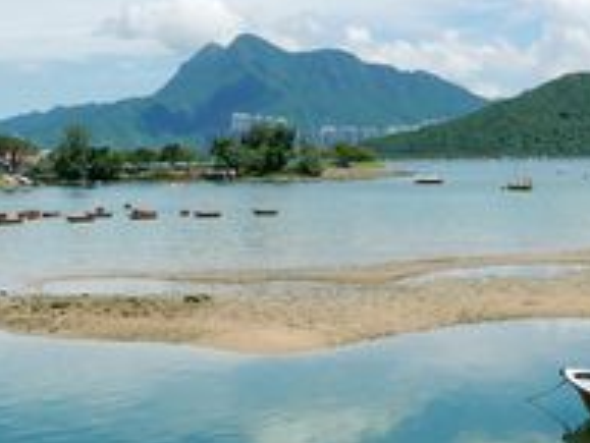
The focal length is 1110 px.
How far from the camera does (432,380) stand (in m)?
38.7

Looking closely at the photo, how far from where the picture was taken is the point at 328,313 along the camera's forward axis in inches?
2086

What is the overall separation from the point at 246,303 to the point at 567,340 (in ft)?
57.0

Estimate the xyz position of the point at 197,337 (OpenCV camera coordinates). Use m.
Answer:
(-4.10, 4.86, 47.46)

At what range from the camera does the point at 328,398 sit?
36.5 m

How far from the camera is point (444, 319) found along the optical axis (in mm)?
50826

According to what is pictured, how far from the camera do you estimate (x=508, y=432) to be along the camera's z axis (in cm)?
3213

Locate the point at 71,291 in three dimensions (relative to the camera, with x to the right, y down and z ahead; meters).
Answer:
(-12.91, 4.03, 65.19)

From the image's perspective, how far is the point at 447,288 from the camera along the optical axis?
2399 inches

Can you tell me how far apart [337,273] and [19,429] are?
125 ft

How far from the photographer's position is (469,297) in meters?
57.0

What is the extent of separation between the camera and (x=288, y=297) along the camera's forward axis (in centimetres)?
5888

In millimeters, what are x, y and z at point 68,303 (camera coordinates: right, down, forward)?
(-11385, 4121, 56741)

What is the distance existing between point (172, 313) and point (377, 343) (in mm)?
12241

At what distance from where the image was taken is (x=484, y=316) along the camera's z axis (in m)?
51.5

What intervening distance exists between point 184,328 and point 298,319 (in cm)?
525
